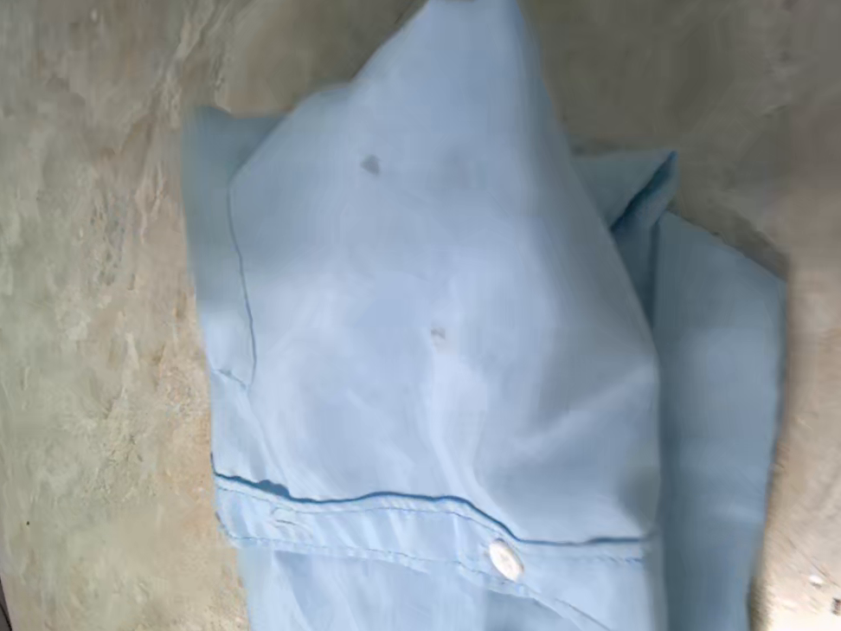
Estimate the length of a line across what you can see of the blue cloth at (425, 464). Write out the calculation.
True span ≈ 18.2 cm
Edge pixels: (216, 486), (775, 428)
Span in the image = √((775 - 216)² + (486 - 428)²) = 562 px
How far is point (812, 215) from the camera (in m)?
0.157
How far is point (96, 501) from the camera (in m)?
0.440
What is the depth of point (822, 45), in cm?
14.9
